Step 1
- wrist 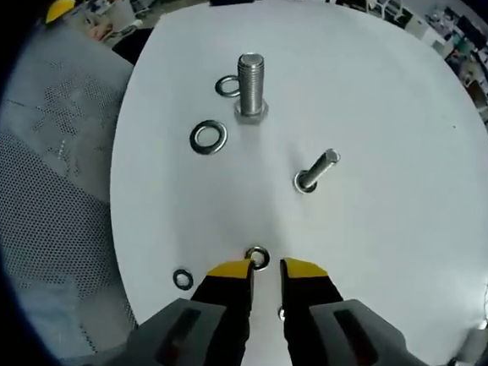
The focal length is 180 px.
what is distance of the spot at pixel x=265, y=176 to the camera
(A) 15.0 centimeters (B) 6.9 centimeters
(A)
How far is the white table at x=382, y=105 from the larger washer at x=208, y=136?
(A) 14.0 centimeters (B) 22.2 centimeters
(B)
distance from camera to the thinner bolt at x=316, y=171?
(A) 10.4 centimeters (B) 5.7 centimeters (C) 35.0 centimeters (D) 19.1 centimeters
(A)
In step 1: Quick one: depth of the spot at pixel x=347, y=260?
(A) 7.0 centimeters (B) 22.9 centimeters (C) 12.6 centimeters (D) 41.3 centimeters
(C)
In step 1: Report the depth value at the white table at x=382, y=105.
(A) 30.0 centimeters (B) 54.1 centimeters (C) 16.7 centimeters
(C)
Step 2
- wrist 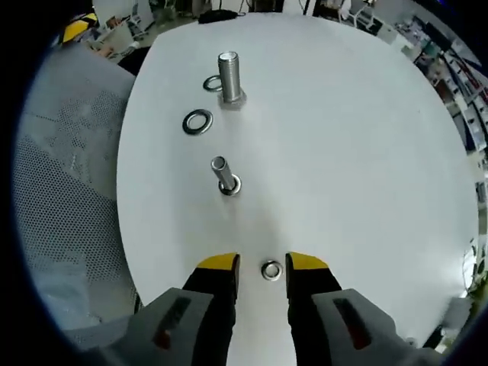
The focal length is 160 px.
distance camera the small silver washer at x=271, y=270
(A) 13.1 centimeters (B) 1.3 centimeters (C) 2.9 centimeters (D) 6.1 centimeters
(A)
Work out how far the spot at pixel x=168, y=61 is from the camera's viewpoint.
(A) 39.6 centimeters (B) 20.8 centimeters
(B)
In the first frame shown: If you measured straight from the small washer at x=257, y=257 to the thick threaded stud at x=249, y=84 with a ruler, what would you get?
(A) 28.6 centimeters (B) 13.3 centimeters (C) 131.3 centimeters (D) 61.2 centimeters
(B)
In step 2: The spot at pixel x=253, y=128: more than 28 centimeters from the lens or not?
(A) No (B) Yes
(A)
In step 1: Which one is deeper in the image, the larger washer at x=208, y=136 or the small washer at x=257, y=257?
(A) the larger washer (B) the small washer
(A)
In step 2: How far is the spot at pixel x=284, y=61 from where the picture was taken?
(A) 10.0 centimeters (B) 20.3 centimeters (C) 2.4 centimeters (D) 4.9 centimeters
(B)
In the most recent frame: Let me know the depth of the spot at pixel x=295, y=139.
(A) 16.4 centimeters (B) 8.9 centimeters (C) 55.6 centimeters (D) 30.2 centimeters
(A)
